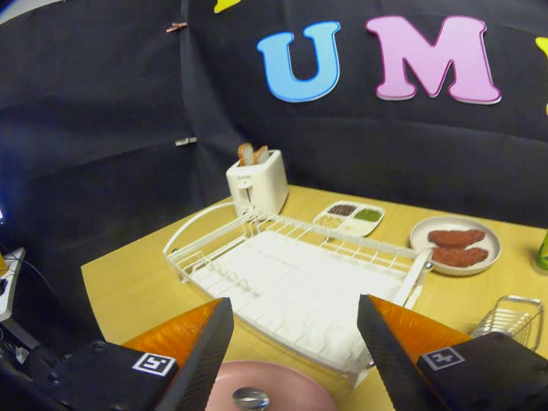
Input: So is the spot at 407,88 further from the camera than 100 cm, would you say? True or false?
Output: false
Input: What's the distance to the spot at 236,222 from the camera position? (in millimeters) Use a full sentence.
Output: The distance between the lens and the spot at 236,222 is 570 mm.
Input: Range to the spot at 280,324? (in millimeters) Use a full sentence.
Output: From the viewpoint of this photo, the spot at 280,324 is 346 mm away.
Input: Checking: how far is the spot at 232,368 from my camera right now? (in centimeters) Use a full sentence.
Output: Seen from the camera, the spot at 232,368 lies at a depth of 26.6 cm.
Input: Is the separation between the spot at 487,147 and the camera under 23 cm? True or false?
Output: false
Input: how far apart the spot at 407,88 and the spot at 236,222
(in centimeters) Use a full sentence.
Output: The actual distance between the spot at 407,88 and the spot at 236,222 is close to 59.4 cm.
